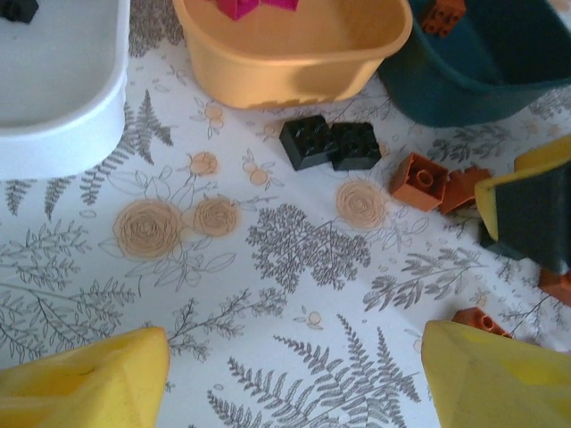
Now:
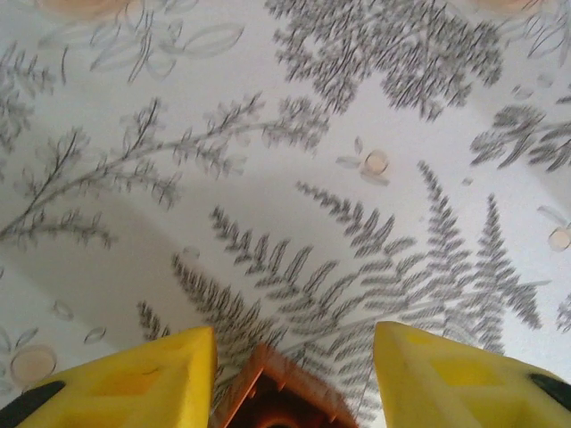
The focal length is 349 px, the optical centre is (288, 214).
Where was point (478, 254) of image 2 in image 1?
[378, 362]
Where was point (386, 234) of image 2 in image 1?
[326, 359]
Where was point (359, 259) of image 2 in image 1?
[314, 376]
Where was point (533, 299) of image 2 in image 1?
[413, 384]
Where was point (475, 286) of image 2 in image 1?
[380, 381]
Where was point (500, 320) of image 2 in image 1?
[397, 400]
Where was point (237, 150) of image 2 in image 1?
[239, 321]
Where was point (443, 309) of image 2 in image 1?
[365, 399]
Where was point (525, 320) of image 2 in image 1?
[411, 398]
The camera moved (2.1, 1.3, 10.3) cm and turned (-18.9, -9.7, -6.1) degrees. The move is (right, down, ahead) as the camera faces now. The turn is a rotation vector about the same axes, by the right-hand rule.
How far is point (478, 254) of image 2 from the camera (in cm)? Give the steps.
Same point in image 1: (378, 362)
Lens distortion: small
With the camera's turn undone = (378, 362) rotated by (18.9, 9.7, 6.1) degrees = (424, 254)
Disparity in x = 424 − 478 = -54 px
Pixels from centre = 424 − 288 = 136 px
Depth = (focal length × move right − pixels from centre × move ahead) ÷ disparity = (349 × 2.1 − 136 × 10.3) ÷ (-54) = (732.9 − 1400.8) ÷ (-54) = -667.9 ÷ (-54) = 12.4 cm
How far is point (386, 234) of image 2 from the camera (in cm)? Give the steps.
Same point in image 1: (326, 359)
Lens distortion: small
With the camera's turn undone = (326, 359) rotated by (18.9, 9.7, 6.1) degrees = (373, 245)
Disparity in x = 373 − 386 = -13 px
Pixels from centre = 373 − 288 = 85 px
Depth = (focal length × move right − pixels from centre × move ahead) ÷ disparity = (349 × 2.1 − 85 × 10.3) ÷ (-13) = (732.9 − 875.5) ÷ (-13) = -142.6 ÷ (-13) = 11.0 cm
